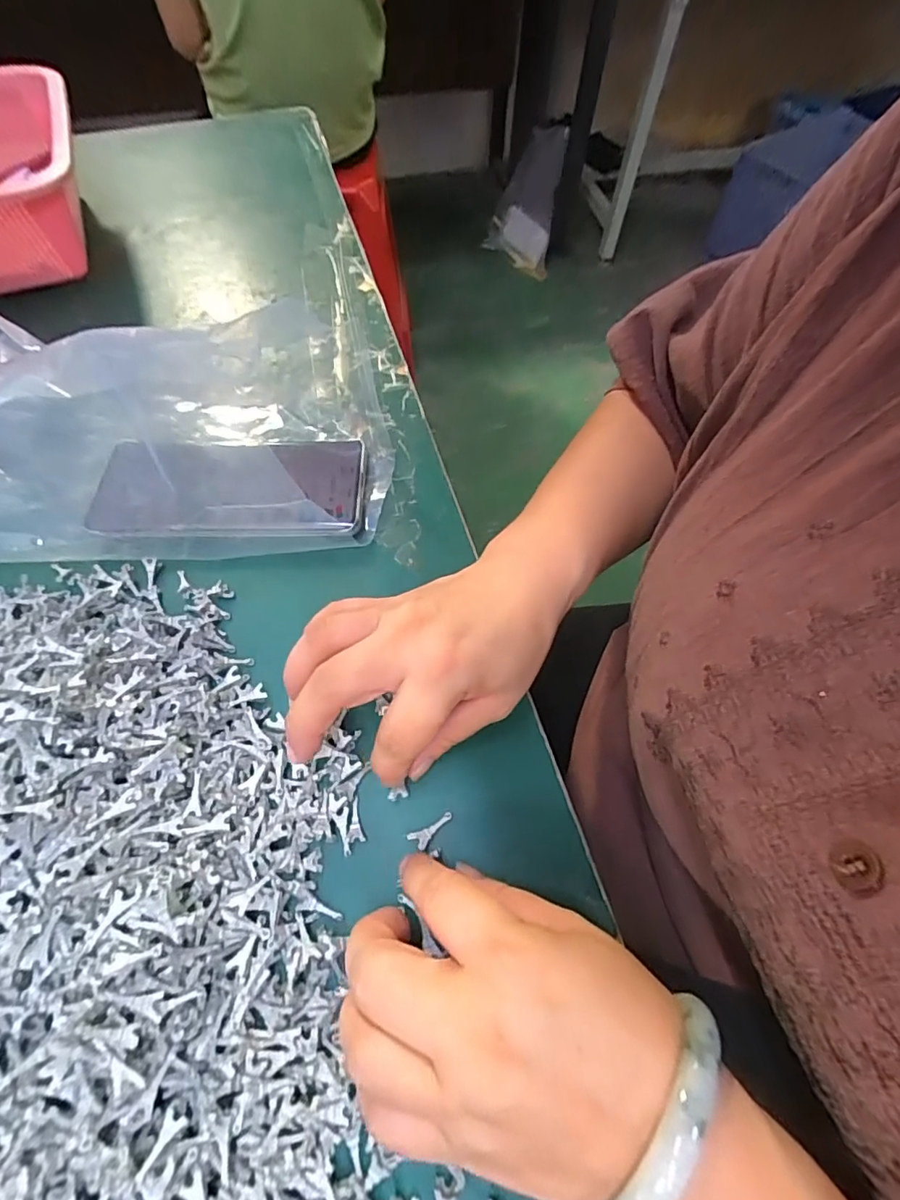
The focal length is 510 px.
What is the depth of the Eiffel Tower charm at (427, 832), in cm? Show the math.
Opposite edges: (407, 840), (452, 816)
Physical span across the line of sight ≈ 2.4 cm
Apparent span = √((452 - 407)² + (840 - 816)²) = 51 px
Depth = focal length · physical span / apparent span = 510 · 2.4 / 51 = 24.0 cm
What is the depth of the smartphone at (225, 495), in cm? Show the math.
Opposite edges: (96, 488), (365, 486)
Physical span across the line of sight ≈ 17.0 cm
Apparent span = √((365 - 96)² + (488 - 486)²) = 269 px
Depth = focal length · physical span / apparent span = 510 · 17.0 / 269 = 32.2 cm
